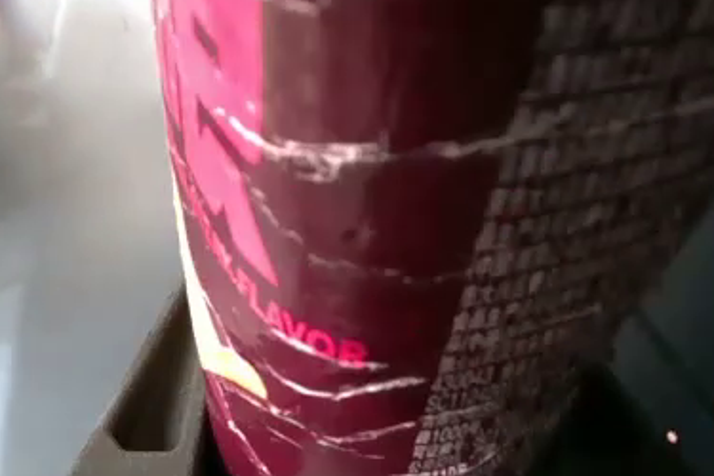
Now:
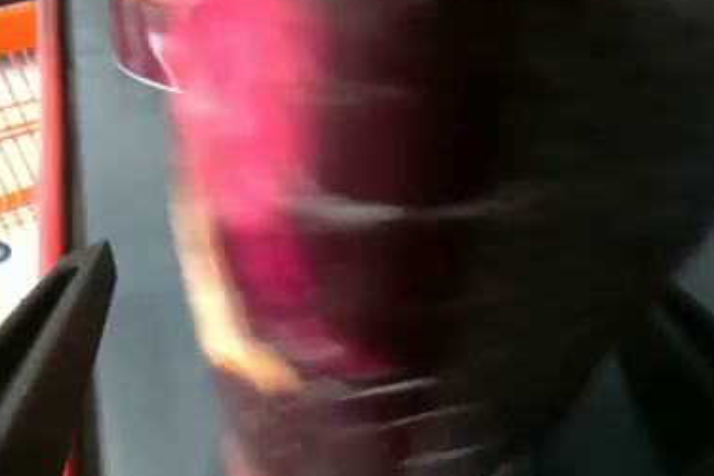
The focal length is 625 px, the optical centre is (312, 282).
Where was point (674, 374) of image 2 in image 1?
on the gripper
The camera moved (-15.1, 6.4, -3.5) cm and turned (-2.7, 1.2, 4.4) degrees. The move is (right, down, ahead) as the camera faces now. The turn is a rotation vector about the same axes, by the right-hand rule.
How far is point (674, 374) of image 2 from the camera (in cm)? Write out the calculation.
Match in image 1: it moves with the camera, so can't triangulate
Depth ≈ 9.3 cm
